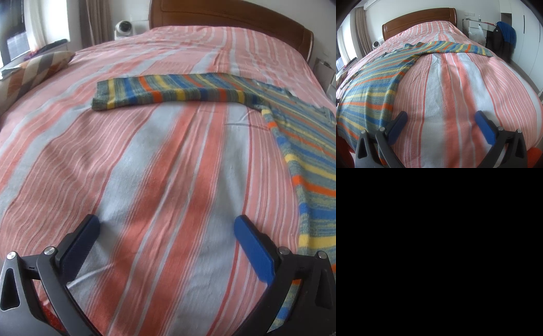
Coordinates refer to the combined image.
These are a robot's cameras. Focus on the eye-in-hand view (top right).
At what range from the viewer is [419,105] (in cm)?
10.6

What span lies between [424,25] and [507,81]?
5.267 ft

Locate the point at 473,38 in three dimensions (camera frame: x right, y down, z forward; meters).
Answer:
(0.603, -0.938, 1.159)

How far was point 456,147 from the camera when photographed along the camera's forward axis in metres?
0.065

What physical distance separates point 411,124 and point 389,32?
88.11 inches

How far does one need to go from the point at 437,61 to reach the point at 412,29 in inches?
61.01

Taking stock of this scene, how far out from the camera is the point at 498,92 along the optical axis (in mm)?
99

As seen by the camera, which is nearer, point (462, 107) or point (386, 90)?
point (462, 107)

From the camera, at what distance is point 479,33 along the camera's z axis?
3.568 feet

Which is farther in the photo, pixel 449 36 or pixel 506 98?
pixel 449 36

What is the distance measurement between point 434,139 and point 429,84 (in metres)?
0.088

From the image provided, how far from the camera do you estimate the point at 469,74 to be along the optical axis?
14.2cm

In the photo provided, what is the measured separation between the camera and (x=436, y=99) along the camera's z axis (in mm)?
109

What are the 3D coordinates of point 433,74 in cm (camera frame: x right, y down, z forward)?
(-1.4, -3.0, 15.6)

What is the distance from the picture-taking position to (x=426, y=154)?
0.062m

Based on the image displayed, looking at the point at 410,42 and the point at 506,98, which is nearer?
the point at 506,98

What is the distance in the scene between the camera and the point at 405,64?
0.655 feet
